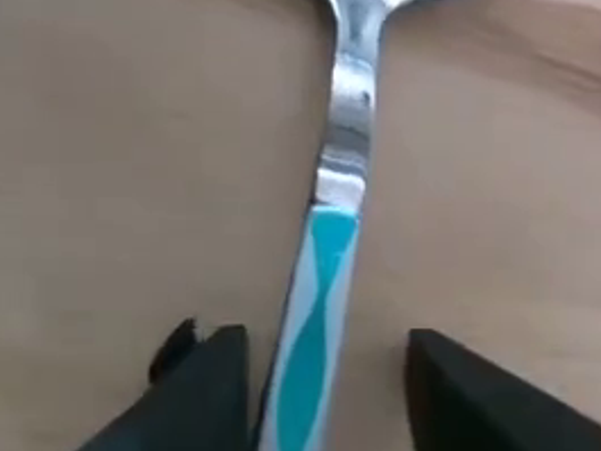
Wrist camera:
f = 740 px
Operator: What depth does the camera see the spoon @ (341, 109) at? Round it. Spell it out.
Robot: Four inches.
Operator: Can you tell how far the spot at pixel (259, 295) is from the camera? Round it. Spell it out.
Robot: Four inches.
Operator: What is the depth value of the spot at pixel (407, 309)? Round it. Spell it out.
Robot: Four inches.
Operator: For this image, determine the depth of the spot at pixel (332, 5). Round it. Spell it out.
Robot: Four inches.
Operator: What's the range from the camera to the spot at pixel (556, 286)? Round it. Spell it out.
Robot: Four inches.
Operator: the depth at the spot at pixel (73, 73)? Round it. Spell it out.
Robot: Three inches.
Operator: Need depth of the spot at pixel (182, 270) from the camera. Round it. Spell it out.
Robot: Four inches.
Operator: Is the spot at pixel (370, 196) at less than 8 inches from the camera?
Robot: Yes.
